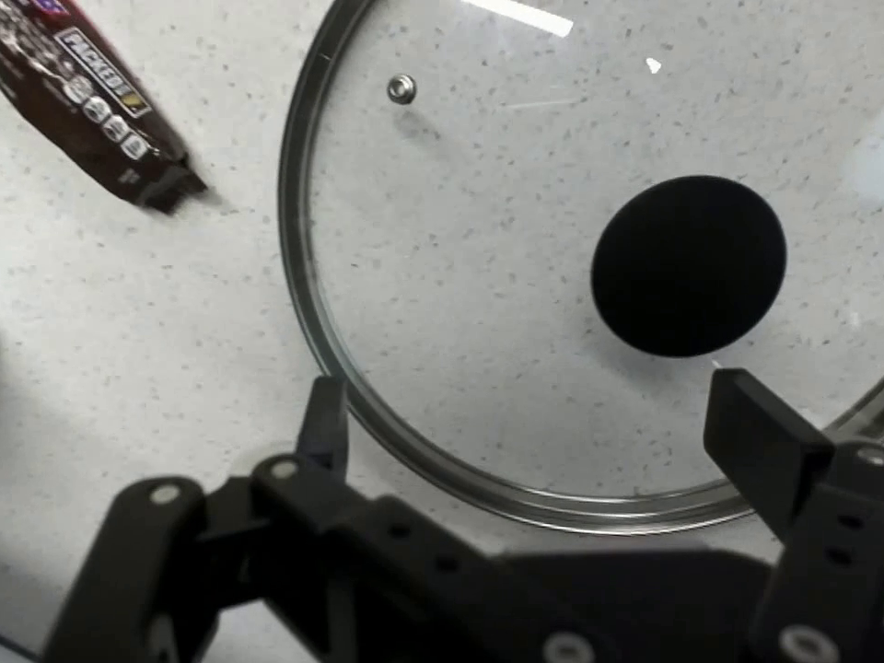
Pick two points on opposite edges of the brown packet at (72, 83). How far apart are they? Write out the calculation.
True span: about 4.0 cm
Endpoints: (30, 124), (111, 47)
Apparent span = sqrt((111 - 30)^2 + (124 - 47)^2) = 112 px
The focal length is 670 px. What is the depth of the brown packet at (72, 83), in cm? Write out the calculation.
Distance = focal length * true span / apparent span = 670 * 4.0 / 112 = 23.9 cm
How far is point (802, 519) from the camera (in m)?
0.09
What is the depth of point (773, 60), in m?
0.24
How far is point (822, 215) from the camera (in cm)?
26.2
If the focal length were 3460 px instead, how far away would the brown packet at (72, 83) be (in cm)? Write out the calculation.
Distance = focal length * true span / apparent span = 3460 * 4.0 / 112 = 123.6 cm
